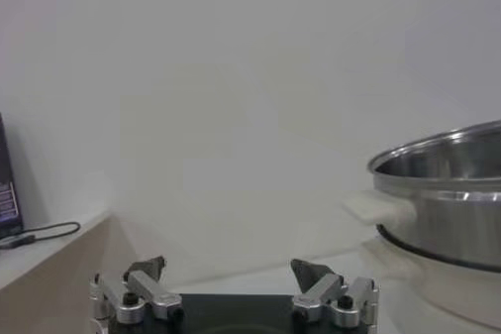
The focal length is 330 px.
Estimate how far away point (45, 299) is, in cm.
75.4
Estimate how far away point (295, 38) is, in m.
0.60
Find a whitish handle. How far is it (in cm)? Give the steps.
Position in the image: (376, 208)
Endpoints: (343, 206), (415, 210)
Apparent size = √((415 - 343)² + (210 - 206)²) = 72 px
Real size ≈ 7.1 cm
Depth = focal length · real size / apparent size = 330 · 7.1 / 72 = 32.5 cm
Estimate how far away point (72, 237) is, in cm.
53.9
